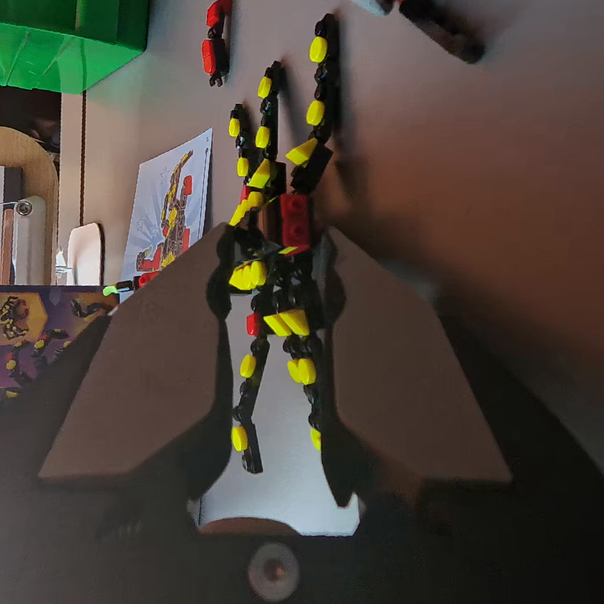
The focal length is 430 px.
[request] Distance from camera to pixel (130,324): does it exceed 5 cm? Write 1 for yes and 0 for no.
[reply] 1
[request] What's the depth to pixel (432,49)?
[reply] Around 12 cm.
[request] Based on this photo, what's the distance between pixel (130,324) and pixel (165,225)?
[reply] I get 19 cm.
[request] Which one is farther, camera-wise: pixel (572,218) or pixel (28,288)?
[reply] Pixel (28,288) is farther.
